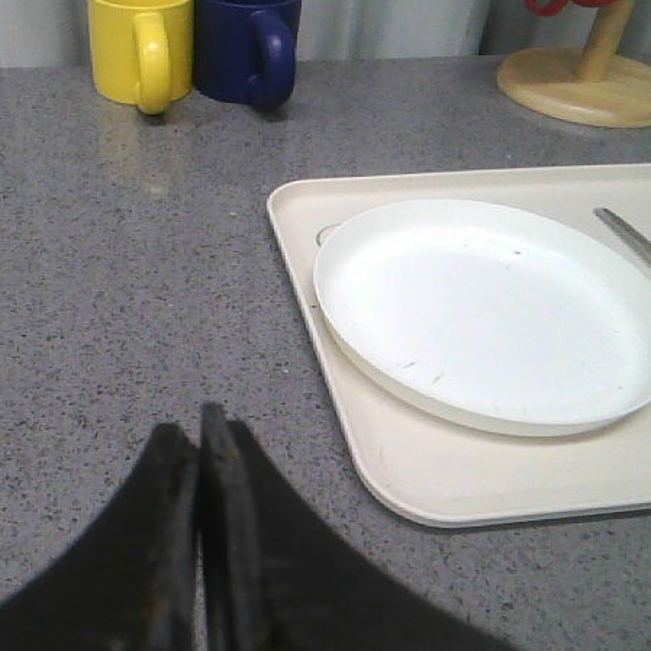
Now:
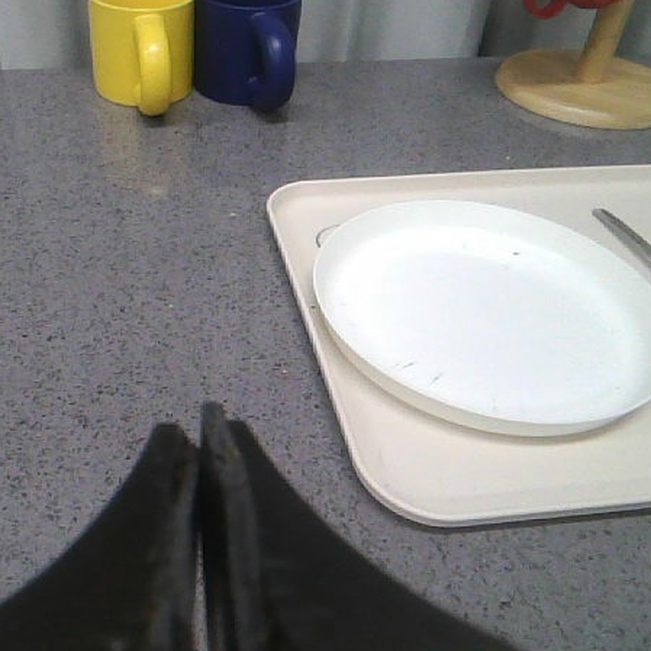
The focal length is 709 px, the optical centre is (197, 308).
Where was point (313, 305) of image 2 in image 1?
[314, 304]
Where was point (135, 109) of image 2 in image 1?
[135, 108]
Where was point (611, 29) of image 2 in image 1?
[611, 28]
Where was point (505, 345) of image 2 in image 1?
[506, 345]
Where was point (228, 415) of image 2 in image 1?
[228, 415]
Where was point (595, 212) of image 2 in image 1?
[596, 211]
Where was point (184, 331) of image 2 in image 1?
[184, 330]
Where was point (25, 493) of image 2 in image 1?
[24, 494]
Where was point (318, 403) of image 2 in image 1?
[319, 403]
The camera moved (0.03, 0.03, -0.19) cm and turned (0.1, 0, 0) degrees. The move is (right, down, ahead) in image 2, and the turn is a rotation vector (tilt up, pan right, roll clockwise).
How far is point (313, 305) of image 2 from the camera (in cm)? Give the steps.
Same point in image 1: (314, 304)
Lens distortion: small
Without the rotation = (314, 304) rotated by (-0.1, 0, 0) degrees = (314, 305)
Shift in x = 314 - 313 = 1 px, too small to triangulate
Depth ~ 40.5 cm
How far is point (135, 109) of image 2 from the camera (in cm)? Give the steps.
Same point in image 1: (135, 108)
Lens distortion: small
Without the rotation = (135, 108) rotated by (-0.1, 0, 0) degrees = (135, 109)
Shift in x = 135 - 135 = 0 px, too small to triangulate
Depth ~ 59.6 cm
